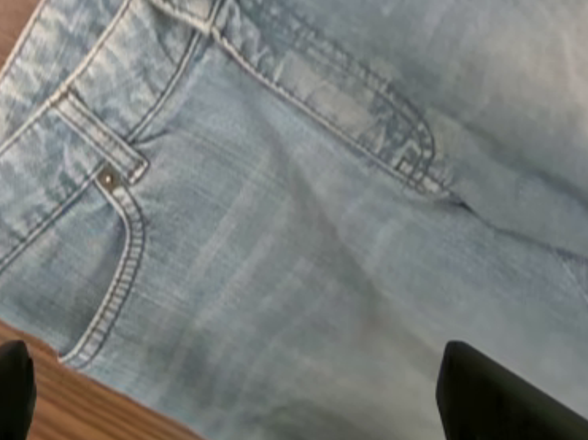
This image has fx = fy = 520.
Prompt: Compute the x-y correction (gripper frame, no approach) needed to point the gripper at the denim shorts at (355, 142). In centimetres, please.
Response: 6.1 right; 2.8 down

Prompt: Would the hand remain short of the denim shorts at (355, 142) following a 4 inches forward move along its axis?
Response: Yes

